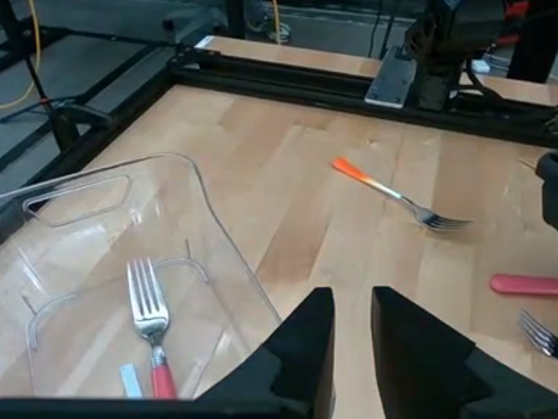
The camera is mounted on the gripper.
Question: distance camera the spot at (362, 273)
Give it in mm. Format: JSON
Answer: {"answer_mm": 412}

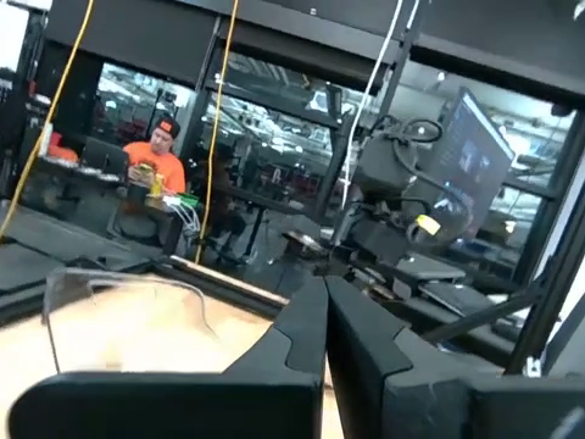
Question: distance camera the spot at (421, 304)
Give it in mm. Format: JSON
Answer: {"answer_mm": 1107}

